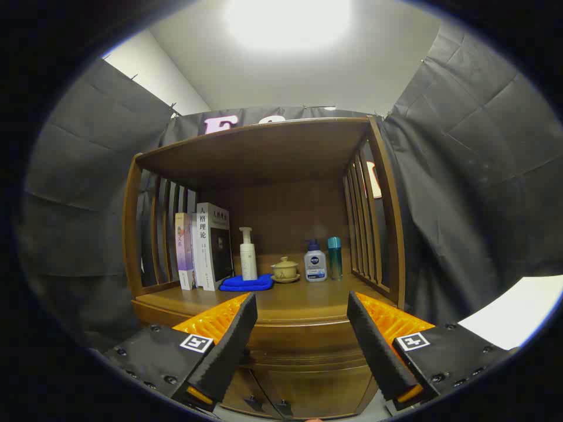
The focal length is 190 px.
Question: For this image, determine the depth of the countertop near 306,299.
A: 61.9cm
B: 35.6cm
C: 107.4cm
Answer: B

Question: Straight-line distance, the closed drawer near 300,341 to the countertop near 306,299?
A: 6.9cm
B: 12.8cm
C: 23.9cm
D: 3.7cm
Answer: B

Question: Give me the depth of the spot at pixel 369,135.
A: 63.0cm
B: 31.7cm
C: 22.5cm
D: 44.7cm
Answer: B

